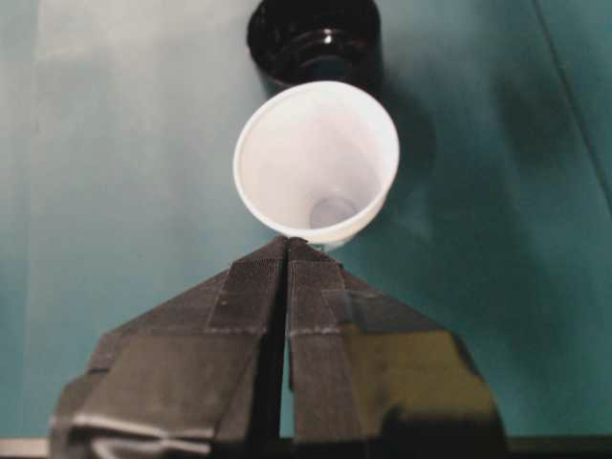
nearer item, the cup at (316, 158) vs the holder at (315, 39) = cup
depth of the surface at (52, 173) (m) = 0.387
the surface at (28, 205) / the cup at (316, 158) distance (m) = 0.194
the surface at (163, 221)/the surface at (388, 366) closer to camera = surface at (388, 366)
